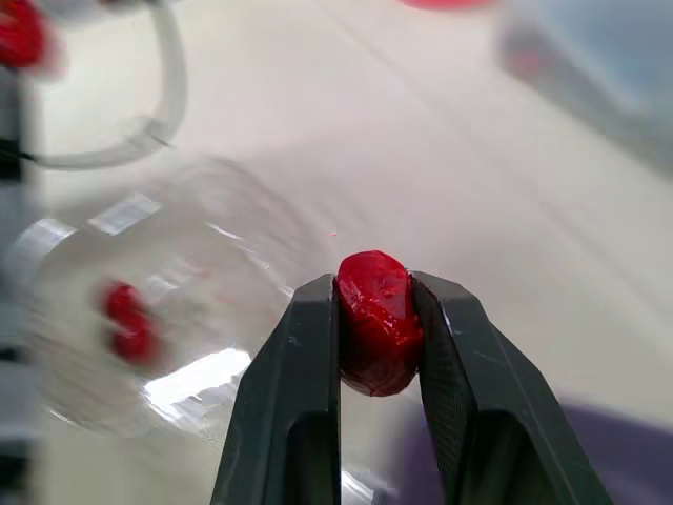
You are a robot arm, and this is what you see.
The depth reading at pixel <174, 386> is 259 millimeters.
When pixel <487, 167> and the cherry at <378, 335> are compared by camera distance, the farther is pixel <487, 167>.
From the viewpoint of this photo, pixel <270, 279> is 301 millimeters away.
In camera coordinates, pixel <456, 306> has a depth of 75 millimeters.
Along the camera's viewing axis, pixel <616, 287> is 268 millimeters out.
